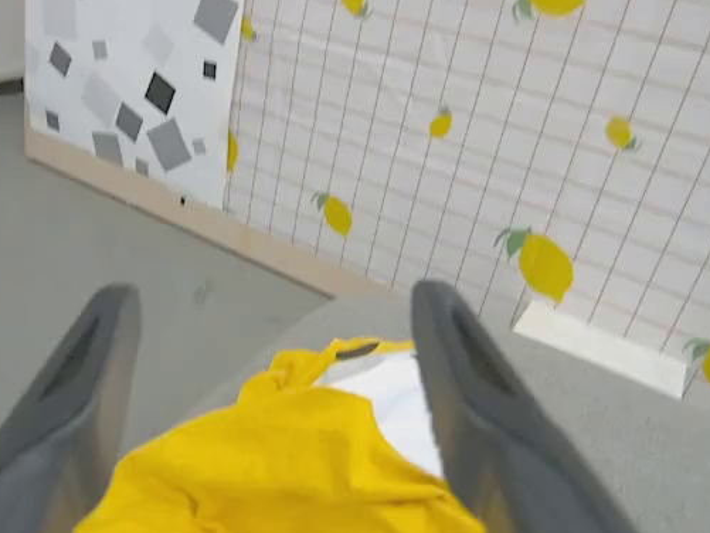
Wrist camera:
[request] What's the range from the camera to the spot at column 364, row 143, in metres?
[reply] About 1.095 metres
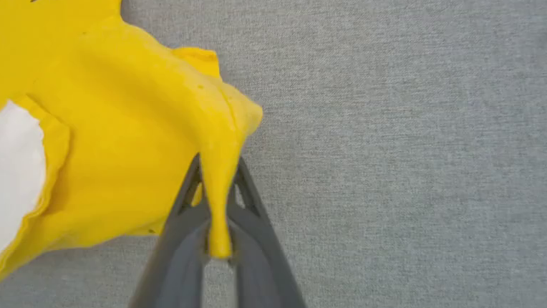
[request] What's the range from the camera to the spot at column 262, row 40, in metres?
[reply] About 0.199 metres
